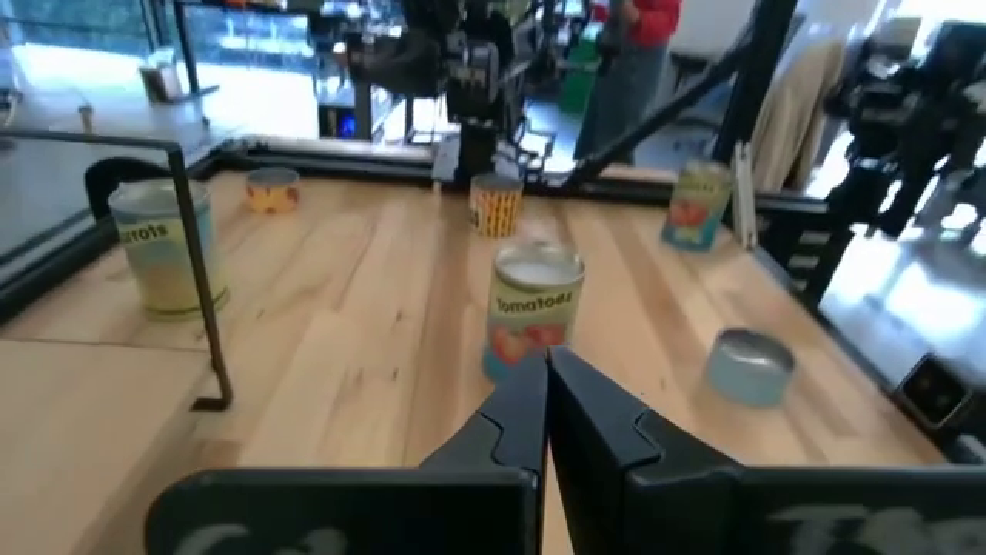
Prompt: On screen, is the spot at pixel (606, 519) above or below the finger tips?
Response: below

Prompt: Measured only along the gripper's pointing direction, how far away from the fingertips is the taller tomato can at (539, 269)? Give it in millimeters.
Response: 243

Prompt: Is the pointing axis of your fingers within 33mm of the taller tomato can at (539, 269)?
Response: no

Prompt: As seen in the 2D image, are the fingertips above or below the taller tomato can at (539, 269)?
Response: below

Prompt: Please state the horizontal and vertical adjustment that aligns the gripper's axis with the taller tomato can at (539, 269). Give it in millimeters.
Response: right 19 / down 58

